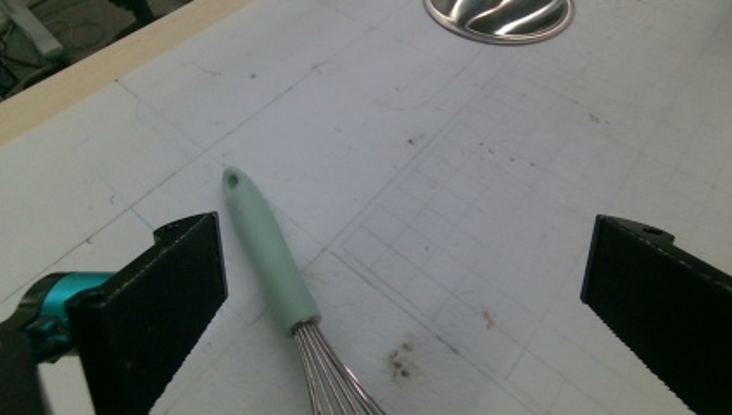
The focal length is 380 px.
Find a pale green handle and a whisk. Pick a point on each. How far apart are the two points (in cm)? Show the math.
Pale green handle: pixel (289, 296), depth ≈ 19.8 cm
Whisk: pixel (339, 396), depth ≈ 19.4 cm
Gap in the image plane ≈ 5.8 cm
Depth gap = 19.8 − 19.4 = 0.4 cm
Distance = √(gap in the image plane² + depth gap²) = √(5.8² + 0.4²) = 5.8 cm
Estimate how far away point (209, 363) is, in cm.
20.4
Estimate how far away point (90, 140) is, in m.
0.295
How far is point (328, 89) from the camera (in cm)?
31.9
